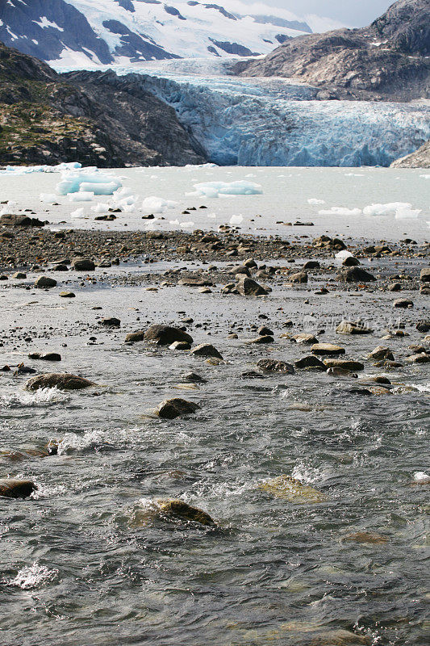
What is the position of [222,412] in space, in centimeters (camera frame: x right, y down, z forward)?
(7, 82, 604)

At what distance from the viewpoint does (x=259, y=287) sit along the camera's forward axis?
1252cm

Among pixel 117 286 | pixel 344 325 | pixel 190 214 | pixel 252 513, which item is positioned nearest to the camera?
pixel 252 513

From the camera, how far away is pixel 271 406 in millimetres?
6207

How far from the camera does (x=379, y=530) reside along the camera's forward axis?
389cm

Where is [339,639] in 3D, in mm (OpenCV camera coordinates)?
(539, 1370, 2844)

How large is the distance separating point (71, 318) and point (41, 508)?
6392 millimetres

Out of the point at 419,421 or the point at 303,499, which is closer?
the point at 303,499

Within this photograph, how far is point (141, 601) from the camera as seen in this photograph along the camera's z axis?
10.4 ft

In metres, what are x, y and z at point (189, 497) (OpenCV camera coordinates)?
(-0.17, 1.15, 4.34)

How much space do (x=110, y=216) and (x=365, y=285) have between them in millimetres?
15382

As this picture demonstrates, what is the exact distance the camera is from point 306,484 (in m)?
4.59

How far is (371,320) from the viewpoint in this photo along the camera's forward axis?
33.6 ft

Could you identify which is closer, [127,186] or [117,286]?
[117,286]

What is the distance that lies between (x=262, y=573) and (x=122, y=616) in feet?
2.59

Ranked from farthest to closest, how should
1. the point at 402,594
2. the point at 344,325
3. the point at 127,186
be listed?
the point at 127,186
the point at 344,325
the point at 402,594

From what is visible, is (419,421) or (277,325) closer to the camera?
(419,421)

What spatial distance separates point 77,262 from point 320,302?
251 inches

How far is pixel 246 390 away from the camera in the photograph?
21.9 ft

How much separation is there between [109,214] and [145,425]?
76.7ft

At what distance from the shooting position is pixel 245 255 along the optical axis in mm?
17500

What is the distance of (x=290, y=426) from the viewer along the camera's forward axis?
570 cm

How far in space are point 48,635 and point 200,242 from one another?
1683 centimetres
